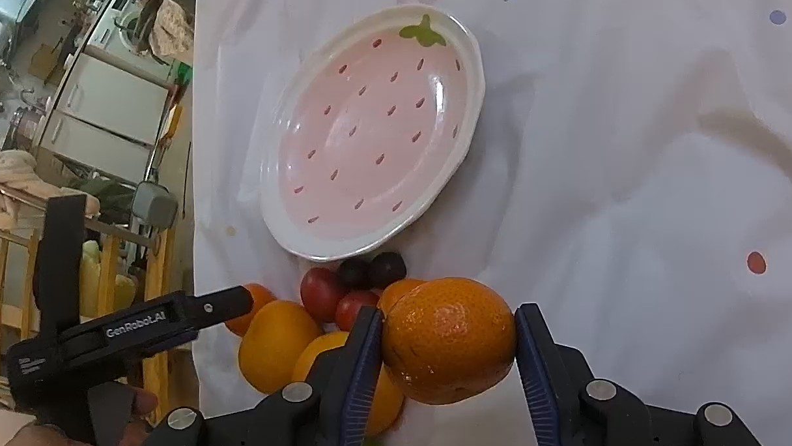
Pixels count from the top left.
Of the dark round fruit located at (387, 267) and the pink strawberry-patterned ceramic dish located at (376, 117), the one sitting further away is the pink strawberry-patterned ceramic dish.
The large orange located at (449, 338) is roughly 36 mm across.
The white cloth located at (662, 134) has a depth from the camera of 173 mm.
Along the camera's viewing axis, the large orange located at (449, 338) is 101 mm out.
